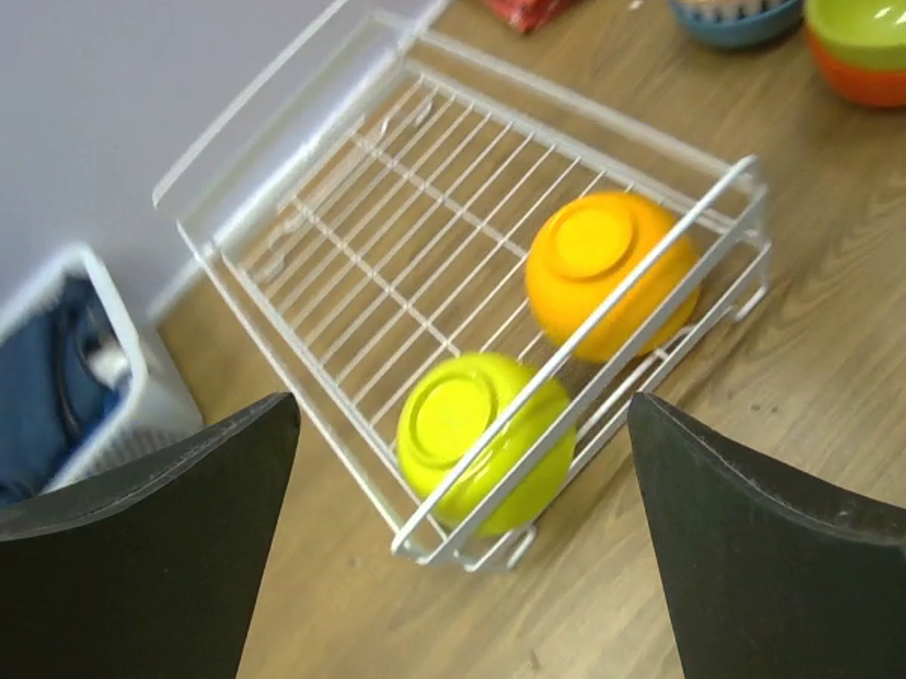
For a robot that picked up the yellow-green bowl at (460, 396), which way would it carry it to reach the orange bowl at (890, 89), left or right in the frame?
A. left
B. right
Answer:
B. right
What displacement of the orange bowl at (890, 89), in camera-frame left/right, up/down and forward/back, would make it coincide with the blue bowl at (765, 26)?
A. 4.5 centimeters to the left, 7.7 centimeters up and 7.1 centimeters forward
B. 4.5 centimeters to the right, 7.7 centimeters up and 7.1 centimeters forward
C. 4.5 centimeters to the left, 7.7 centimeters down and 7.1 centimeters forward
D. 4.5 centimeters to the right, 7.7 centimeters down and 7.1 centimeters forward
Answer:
A. 4.5 centimeters to the left, 7.7 centimeters up and 7.1 centimeters forward
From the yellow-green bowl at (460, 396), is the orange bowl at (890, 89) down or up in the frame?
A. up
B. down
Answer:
A. up
